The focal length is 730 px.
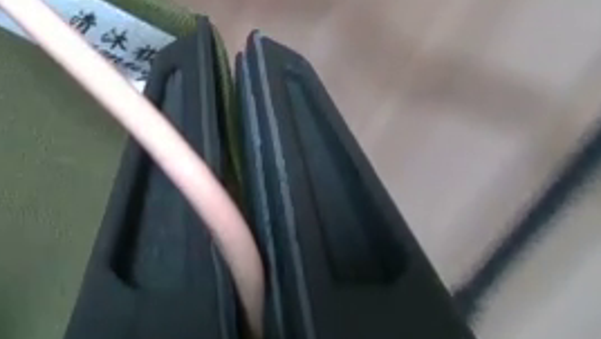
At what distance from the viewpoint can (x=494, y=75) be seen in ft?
2.614

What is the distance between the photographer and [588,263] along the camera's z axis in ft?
3.053

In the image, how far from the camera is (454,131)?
2.794ft

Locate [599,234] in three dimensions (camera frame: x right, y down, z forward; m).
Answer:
(0.330, 0.070, 0.901)

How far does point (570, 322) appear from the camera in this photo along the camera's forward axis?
3.268ft

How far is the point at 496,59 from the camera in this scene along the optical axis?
0.786 metres

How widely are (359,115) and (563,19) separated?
0.769 ft

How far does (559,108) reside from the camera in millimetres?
808

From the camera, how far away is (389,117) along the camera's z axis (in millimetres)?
859

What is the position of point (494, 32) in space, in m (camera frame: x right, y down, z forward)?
(0.191, -0.138, 0.768)

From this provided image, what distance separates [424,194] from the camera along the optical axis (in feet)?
2.985

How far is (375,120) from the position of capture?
0.864 m

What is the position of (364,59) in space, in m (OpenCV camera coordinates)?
(0.068, -0.120, 0.821)
